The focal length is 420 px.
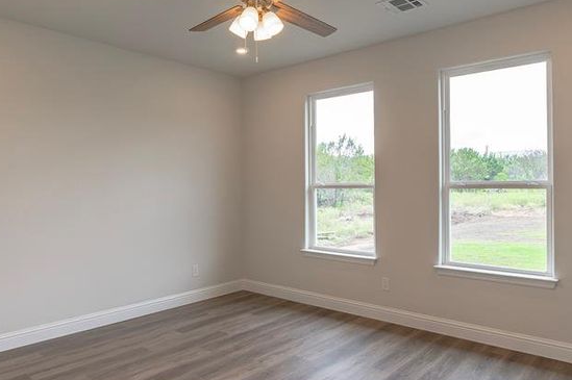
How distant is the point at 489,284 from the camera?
3.56 m

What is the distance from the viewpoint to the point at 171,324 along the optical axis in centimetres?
420

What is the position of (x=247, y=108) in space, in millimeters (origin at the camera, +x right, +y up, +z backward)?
(-495, 1064, -5529)

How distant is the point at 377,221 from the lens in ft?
14.1

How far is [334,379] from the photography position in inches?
116

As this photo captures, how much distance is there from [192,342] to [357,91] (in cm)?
300

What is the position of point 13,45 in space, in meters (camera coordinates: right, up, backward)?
(-2.33, 1.24, -3.66)

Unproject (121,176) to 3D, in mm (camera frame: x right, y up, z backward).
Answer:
(-1689, 142, -4398)

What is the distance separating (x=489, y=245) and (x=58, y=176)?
392cm

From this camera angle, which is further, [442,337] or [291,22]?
[442,337]

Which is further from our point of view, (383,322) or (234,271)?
(234,271)

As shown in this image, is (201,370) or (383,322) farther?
(383,322)

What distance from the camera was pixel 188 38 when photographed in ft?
13.3

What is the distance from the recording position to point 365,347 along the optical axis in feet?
11.6

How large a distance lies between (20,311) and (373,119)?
146 inches

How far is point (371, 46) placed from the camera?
14.1 feet

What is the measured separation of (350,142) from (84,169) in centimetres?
272

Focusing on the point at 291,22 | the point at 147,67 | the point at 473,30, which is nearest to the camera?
the point at 291,22

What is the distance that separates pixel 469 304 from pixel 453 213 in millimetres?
803

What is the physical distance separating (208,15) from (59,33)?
1.51 metres

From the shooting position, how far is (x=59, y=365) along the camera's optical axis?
327 centimetres

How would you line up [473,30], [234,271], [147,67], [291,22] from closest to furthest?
[291,22], [473,30], [147,67], [234,271]

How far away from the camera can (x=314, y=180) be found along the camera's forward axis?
197 inches
